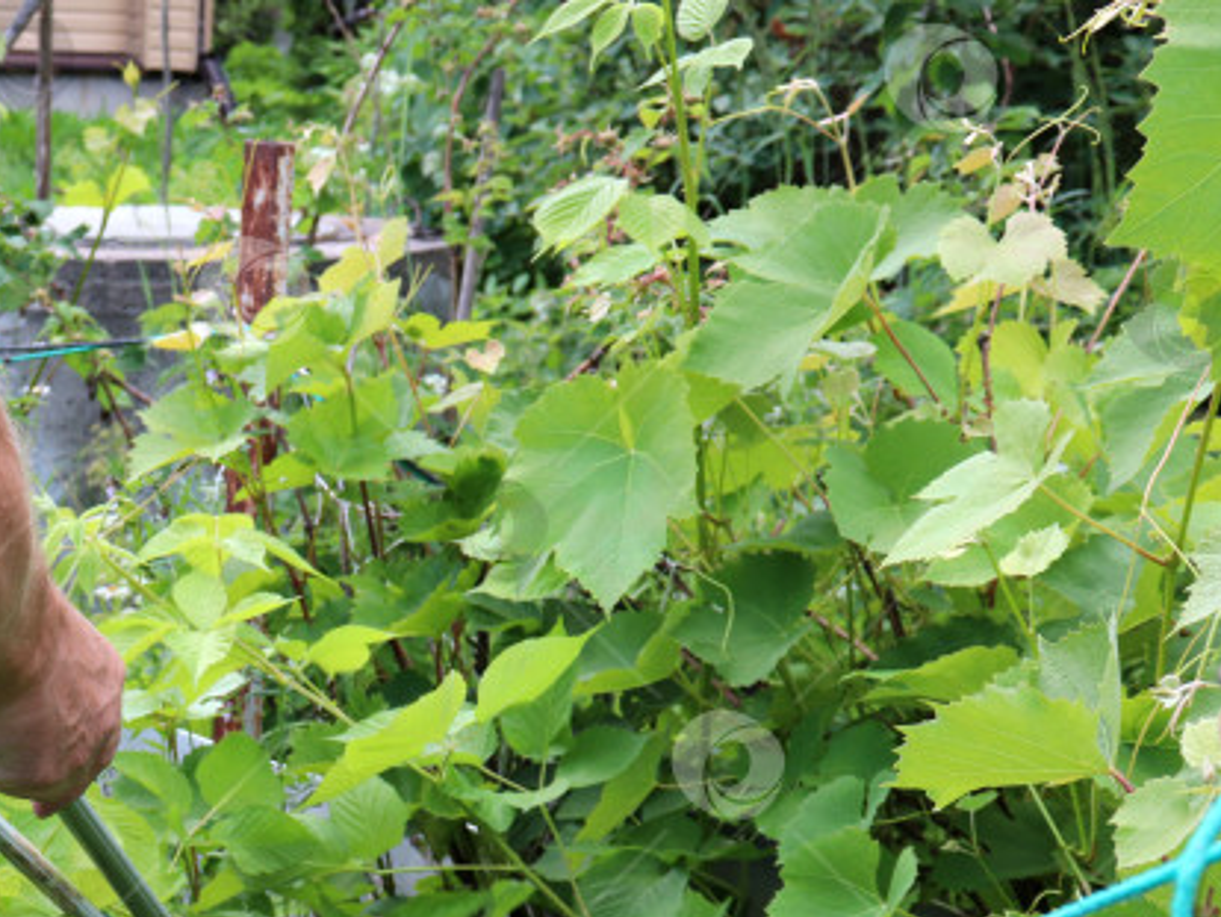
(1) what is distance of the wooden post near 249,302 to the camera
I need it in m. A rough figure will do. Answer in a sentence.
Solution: From where the picture was taken, the wooden post near 249,302 is about 2.9 meters away.
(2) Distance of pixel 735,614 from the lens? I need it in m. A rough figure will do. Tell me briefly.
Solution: Along the camera's viewing axis, pixel 735,614 is 2.1 meters out.
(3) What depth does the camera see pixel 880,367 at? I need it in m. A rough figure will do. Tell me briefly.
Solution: The scene depth at pixel 880,367 is 2.2 meters.
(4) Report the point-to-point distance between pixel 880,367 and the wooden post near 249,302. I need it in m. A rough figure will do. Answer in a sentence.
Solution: The vector from pixel 880,367 to the wooden post near 249,302 has a length of 0.9 meters.
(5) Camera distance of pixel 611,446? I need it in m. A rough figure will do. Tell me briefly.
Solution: The range from the camera to pixel 611,446 is 2.1 meters.
